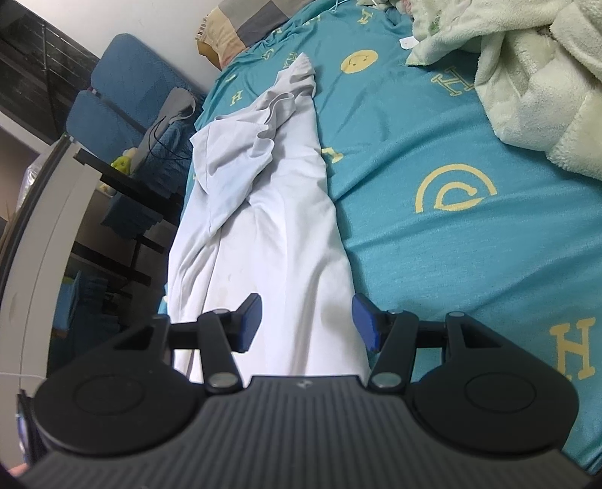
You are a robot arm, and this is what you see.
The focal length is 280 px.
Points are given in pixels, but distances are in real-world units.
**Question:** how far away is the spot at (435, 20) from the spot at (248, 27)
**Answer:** ~739 millimetres

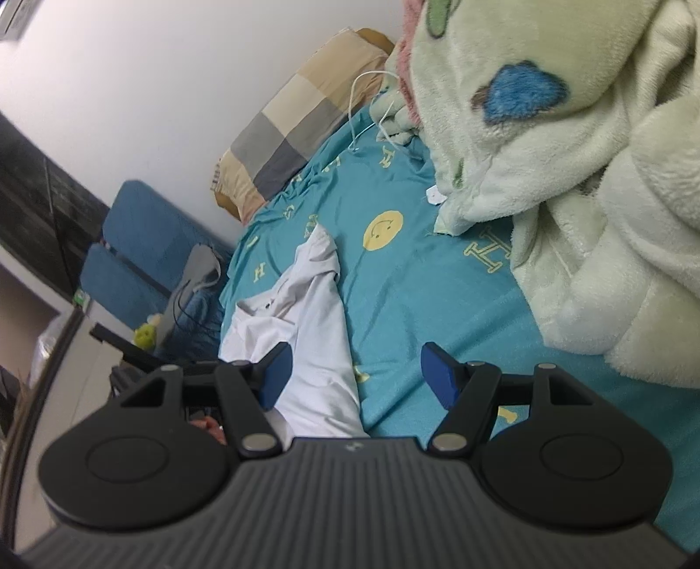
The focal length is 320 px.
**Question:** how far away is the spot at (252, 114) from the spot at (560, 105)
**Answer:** ~1181 millimetres

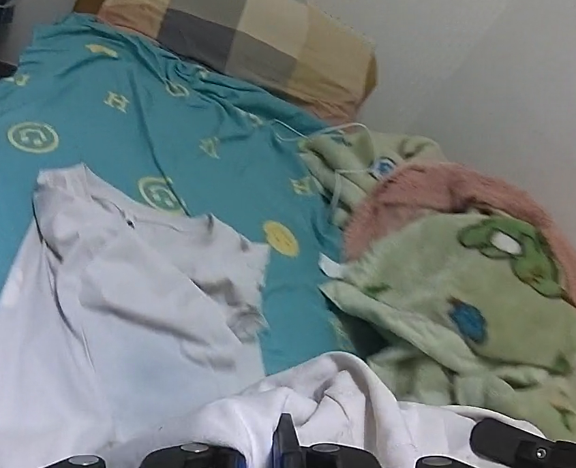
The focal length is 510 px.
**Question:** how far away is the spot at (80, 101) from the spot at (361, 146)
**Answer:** ~578 millimetres

